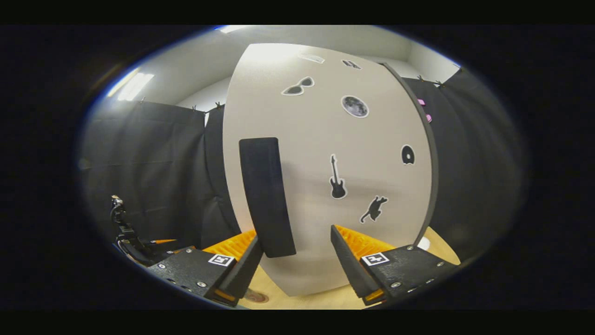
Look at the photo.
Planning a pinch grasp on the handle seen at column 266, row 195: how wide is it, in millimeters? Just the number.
33
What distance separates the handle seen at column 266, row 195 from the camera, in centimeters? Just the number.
11.5
